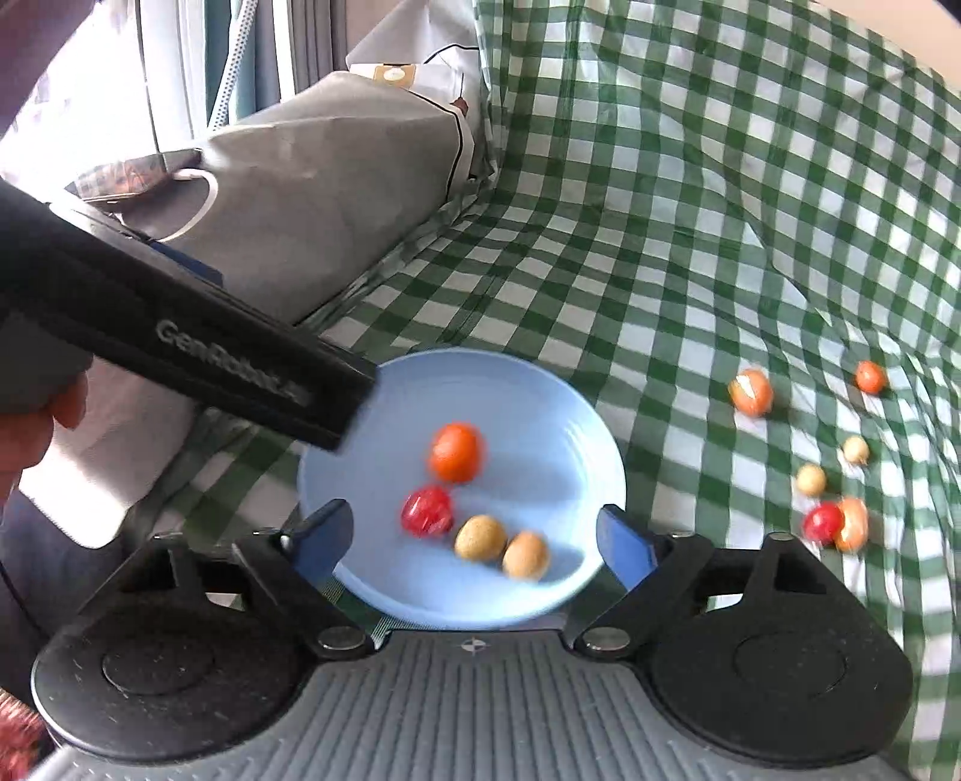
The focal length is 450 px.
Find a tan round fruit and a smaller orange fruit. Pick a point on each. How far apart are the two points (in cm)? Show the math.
Tan round fruit: at (482, 538), depth ≈ 22.8 cm
Smaller orange fruit: at (455, 459), depth ≈ 26.1 cm
Difference in the image plane ≈ 4.1 cm
Depth difference = 26.1 - 22.8 = 3.3 cm
Total distance = √(difference in the image plane² + depth difference²) = √(4.1² + 3.3²) = 5.3 cm
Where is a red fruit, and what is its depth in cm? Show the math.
Pixel: (428, 508)
Opposite edges: (401, 513), (452, 509)
Span in the image = √((452 - 401)² + (513 - 509)²) = 51 px
Real span ≈ 2.9 cm
Distance = focal length · real span / span in the image = 450 · 2.9 / 51 = 25.6 cm
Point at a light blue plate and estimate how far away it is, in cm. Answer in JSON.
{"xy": [552, 467], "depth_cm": 28.8}
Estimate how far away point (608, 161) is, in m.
0.498
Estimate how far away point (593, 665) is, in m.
0.052
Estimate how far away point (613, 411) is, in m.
0.336
